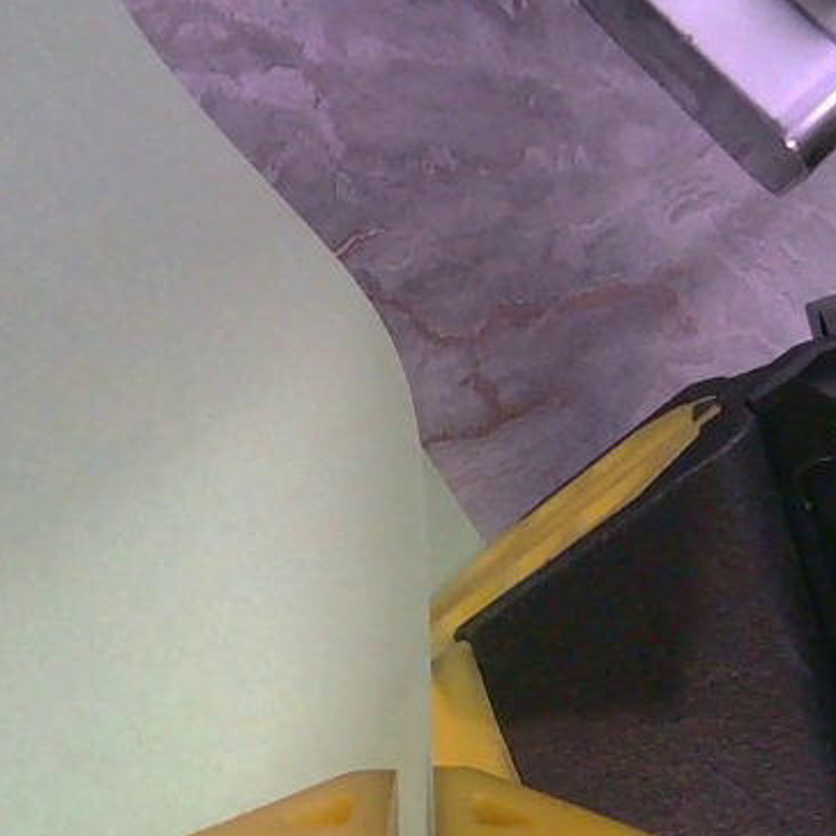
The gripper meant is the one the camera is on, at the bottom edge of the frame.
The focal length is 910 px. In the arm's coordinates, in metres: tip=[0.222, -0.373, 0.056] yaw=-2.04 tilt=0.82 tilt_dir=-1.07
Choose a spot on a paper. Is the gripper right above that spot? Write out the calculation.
Paper: at (40, 535)
Spot straight below the gripper: (268, 778)
Offset right in the image ≈ -0.031 m
Offset up in the image ≈ 0.031 m
Image right, in the arm's axes = (cos(yaw), sin(yaw)) = (cos(-2.04), sin(-2.04)) = (-0.452, -0.892)
Image up, in the arm's axes = (-sin(yaw), cos(yaw)) = (0.892, -0.452)
Move = offset right × image right + offset up × image up = -0.031 × (-0.452, -0.892) + 0.031 × (0.892, -0.452) = (0.042, 0.014) m
New position = tip + move = (0.222, -0.373) + (0.042, 0.014) = (0.264, -0.359) m
Distance to move = √(0.042² + 0.014²) = 0.044 m
Lined up (within 0.02 m)? 0.044 ≥ 0.02, so no
